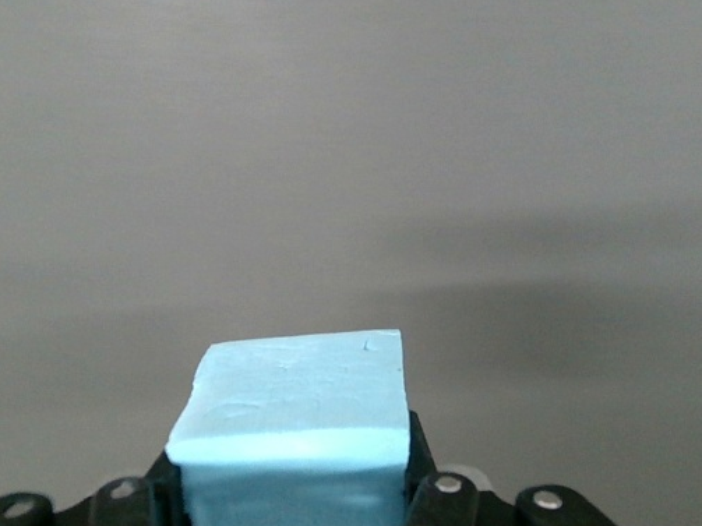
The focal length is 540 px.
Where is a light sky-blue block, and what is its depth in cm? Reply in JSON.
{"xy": [288, 440], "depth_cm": 12.3}
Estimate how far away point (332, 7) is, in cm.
35.2
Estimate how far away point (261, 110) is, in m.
0.37
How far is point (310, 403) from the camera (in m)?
0.14
